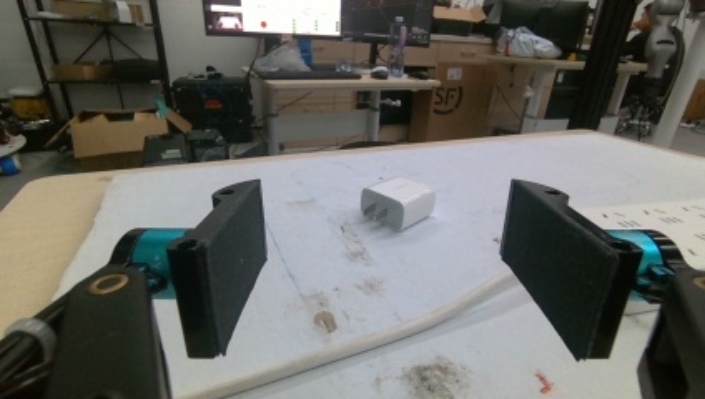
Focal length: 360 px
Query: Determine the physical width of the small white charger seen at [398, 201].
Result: It measures about 0.063 m.
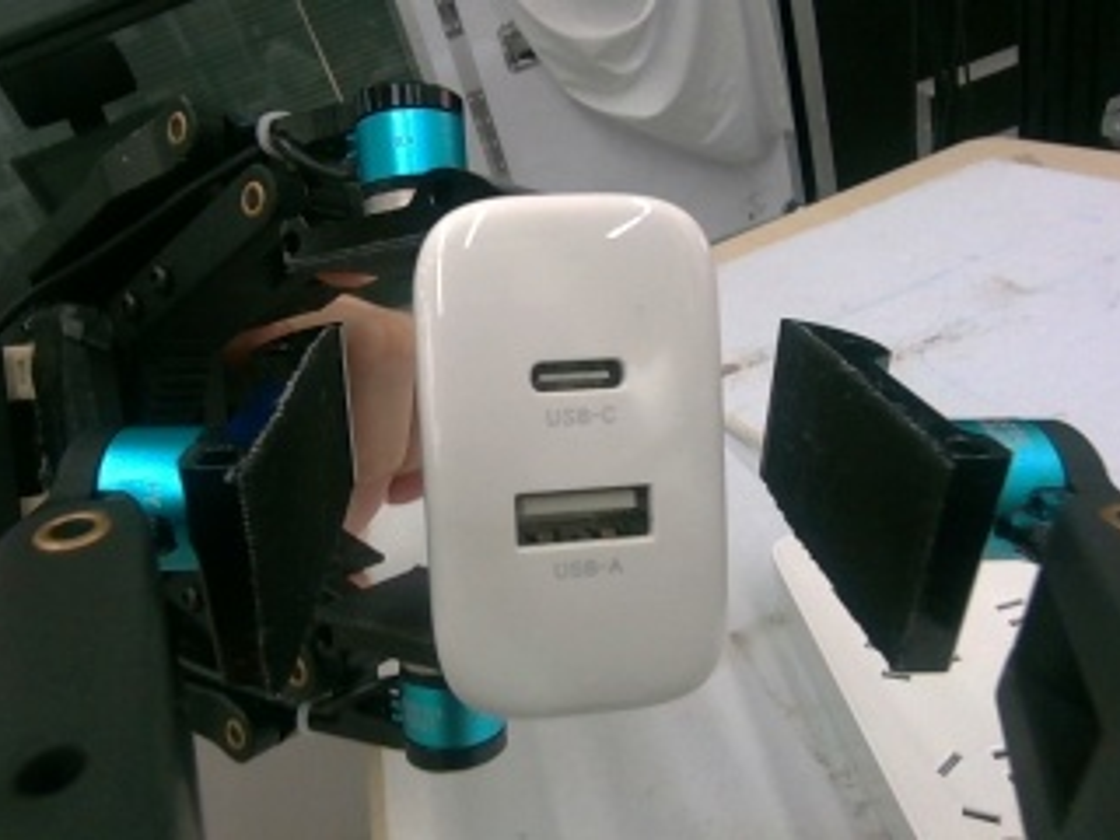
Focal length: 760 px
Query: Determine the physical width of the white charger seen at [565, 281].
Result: It measures about 0.028 m.
